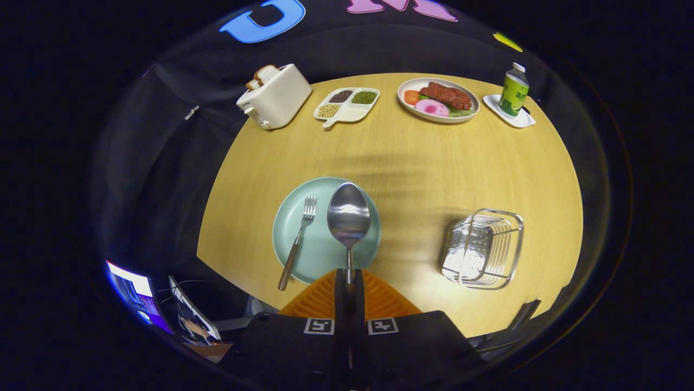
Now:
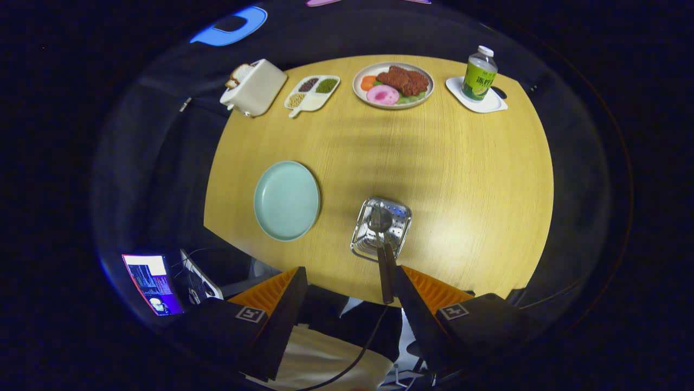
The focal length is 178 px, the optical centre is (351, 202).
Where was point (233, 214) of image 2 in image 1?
[236, 245]
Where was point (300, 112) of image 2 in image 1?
[336, 123]
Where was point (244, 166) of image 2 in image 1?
[257, 185]
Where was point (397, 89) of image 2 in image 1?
[444, 104]
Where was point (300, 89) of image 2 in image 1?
[331, 100]
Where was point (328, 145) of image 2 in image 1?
[379, 159]
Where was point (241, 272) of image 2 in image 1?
[238, 309]
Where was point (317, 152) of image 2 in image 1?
[365, 167]
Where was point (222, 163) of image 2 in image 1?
[226, 181]
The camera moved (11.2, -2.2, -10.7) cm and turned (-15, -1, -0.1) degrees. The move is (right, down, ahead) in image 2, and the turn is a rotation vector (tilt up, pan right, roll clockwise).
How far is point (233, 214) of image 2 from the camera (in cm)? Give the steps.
In image 1: (236, 245)
Lens distortion: too large to triangulate
Depth by eye ≈ 49.4 cm
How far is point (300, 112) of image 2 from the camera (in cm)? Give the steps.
In image 1: (336, 123)
Lens distortion: too large to triangulate
Depth by eye ≈ 44.0 cm
